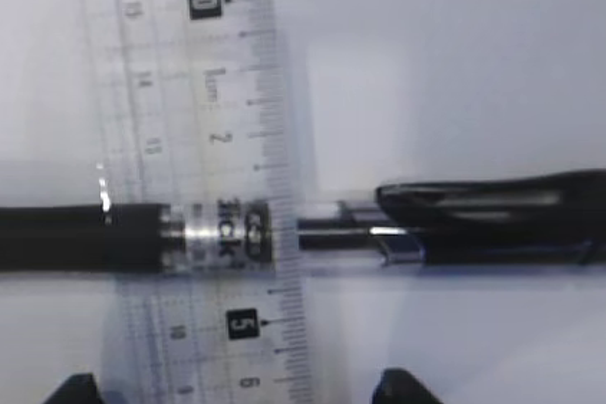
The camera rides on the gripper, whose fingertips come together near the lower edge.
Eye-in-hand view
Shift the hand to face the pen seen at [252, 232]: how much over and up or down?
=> 0.1 inches to the right, then 1.1 inches up
